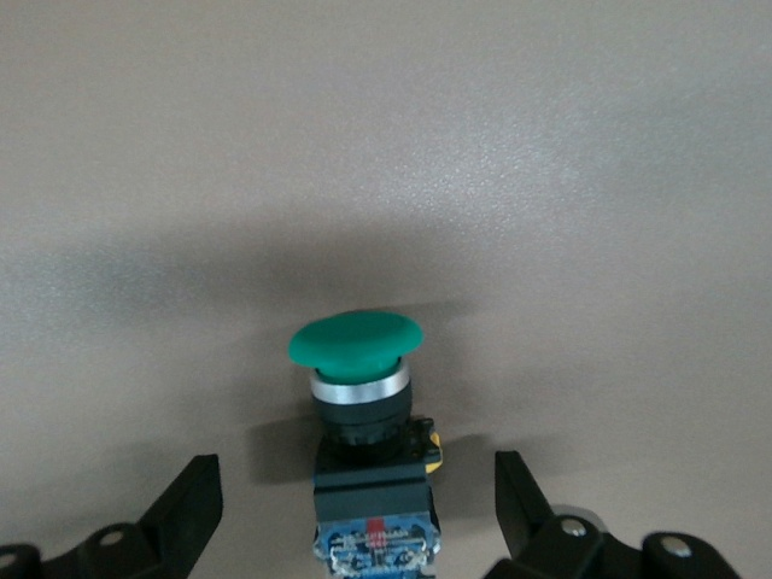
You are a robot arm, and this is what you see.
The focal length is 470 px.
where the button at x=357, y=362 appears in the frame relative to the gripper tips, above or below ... above
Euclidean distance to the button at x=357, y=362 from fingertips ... 0.054 meters
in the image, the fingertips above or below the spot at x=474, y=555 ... above
